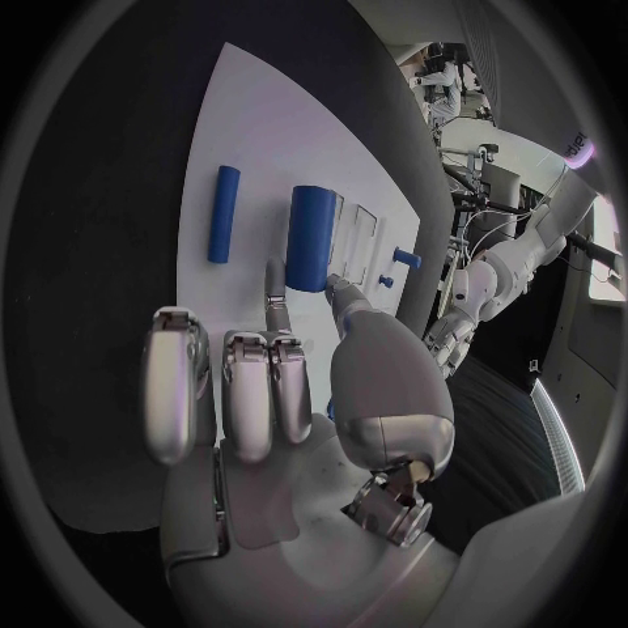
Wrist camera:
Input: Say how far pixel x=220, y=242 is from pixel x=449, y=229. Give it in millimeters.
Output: 754
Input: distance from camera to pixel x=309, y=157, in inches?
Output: 5.1
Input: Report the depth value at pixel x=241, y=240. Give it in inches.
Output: 4.7
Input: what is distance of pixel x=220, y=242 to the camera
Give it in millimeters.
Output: 100
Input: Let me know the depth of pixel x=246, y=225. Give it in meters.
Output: 0.119
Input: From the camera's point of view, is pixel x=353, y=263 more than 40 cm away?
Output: No
